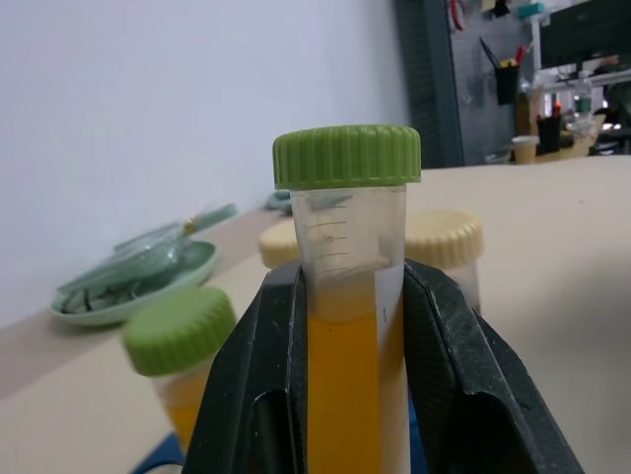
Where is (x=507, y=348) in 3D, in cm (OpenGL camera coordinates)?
(3.2, -1.8, -6.4)

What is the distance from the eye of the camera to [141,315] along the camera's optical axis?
0.127 meters

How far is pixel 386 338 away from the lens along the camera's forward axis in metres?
0.084

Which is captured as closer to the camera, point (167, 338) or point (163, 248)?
point (167, 338)

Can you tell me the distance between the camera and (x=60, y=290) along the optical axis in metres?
0.434

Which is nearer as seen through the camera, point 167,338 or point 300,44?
point 167,338

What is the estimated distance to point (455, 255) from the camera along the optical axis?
13.2cm

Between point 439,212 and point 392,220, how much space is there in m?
0.076

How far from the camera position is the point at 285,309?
0.073 metres

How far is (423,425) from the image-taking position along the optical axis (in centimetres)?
7.0

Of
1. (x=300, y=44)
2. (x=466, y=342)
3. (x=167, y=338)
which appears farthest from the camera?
(x=300, y=44)

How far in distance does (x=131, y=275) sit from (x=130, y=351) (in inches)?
13.88

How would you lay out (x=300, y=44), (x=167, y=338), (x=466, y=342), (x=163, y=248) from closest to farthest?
1. (x=466, y=342)
2. (x=167, y=338)
3. (x=163, y=248)
4. (x=300, y=44)

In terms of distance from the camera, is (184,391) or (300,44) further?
(300,44)

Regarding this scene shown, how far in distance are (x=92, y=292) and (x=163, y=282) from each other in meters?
0.077

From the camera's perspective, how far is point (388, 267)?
0.081 m

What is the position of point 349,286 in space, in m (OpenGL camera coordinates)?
(0.007, -0.010, -0.081)

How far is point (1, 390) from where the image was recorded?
33.9 centimetres

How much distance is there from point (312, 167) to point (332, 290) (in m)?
0.027

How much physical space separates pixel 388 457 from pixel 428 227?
0.078m

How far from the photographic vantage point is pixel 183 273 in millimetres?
482

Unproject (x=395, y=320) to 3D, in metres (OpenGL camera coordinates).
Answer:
(0.017, -0.018, -0.083)
